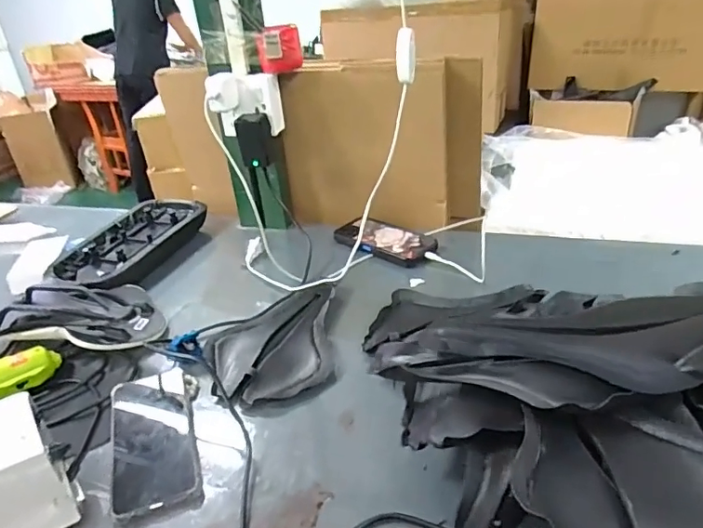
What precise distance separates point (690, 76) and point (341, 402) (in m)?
2.556

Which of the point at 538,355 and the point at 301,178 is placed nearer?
the point at 538,355

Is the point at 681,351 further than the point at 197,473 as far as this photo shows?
No

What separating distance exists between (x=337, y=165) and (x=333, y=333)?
360 mm

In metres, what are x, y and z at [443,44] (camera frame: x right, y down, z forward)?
(0.411, -0.986, 2.334)

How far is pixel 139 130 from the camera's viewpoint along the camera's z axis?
188.2 cm

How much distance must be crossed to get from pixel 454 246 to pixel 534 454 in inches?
21.14

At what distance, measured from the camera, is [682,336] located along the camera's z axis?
366mm

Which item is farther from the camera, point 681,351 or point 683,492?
point 681,351

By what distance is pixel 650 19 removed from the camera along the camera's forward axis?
2258mm

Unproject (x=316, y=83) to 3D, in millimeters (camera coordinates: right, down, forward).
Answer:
(-55, -284, 819)

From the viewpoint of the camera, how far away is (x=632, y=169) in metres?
2.160

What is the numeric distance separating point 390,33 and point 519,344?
232.3 cm

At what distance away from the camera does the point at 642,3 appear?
2.233 metres

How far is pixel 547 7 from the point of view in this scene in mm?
2365

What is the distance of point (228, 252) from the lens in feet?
2.956

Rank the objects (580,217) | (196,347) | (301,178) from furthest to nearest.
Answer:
(580,217) > (301,178) > (196,347)

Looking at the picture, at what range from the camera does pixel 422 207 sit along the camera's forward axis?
2.809ft

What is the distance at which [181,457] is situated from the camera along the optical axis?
498 millimetres

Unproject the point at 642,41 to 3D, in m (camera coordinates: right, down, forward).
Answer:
(1.293, -0.991, 2.315)

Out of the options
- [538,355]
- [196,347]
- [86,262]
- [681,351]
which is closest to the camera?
[681,351]

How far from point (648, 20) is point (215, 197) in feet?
7.170

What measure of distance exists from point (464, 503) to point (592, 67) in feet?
8.343
